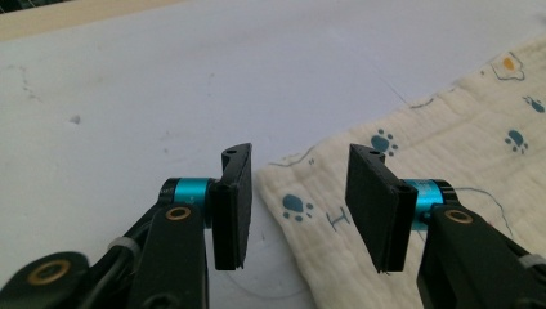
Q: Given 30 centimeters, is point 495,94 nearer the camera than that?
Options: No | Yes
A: Yes
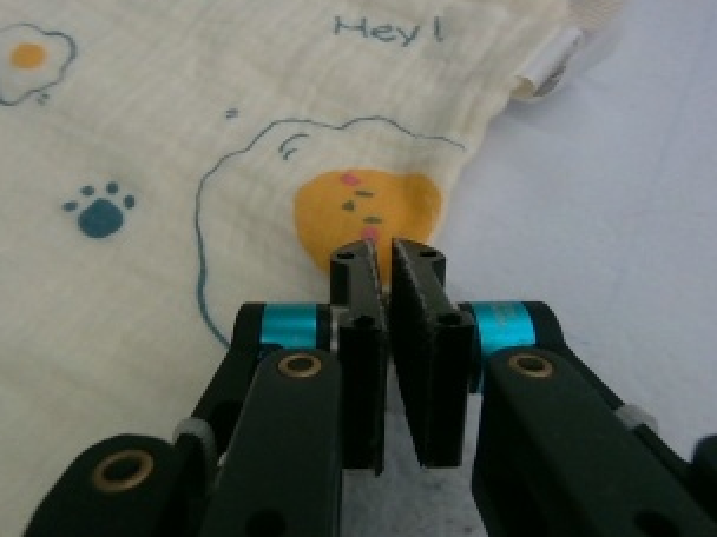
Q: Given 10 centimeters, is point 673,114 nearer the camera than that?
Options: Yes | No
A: No
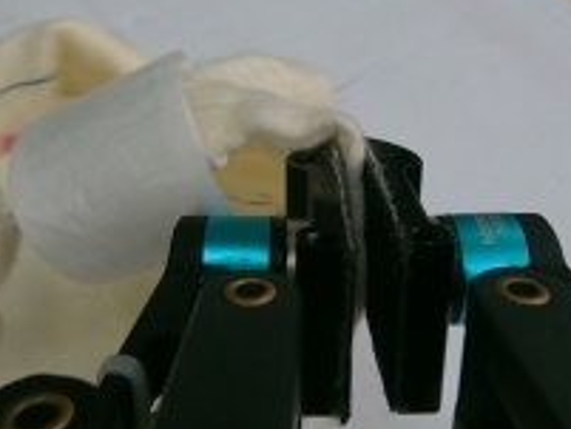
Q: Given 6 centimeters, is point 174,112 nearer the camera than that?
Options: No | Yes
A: No
